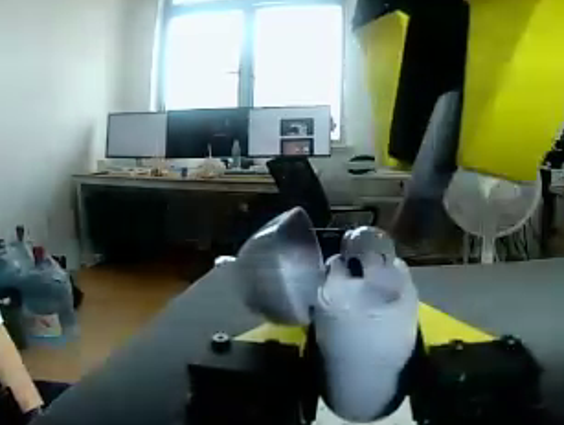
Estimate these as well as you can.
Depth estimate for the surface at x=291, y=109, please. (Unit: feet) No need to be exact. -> About 8 feet
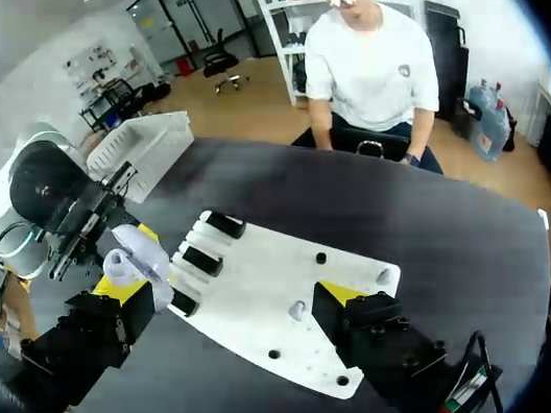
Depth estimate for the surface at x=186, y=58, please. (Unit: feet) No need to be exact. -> About 11 feet
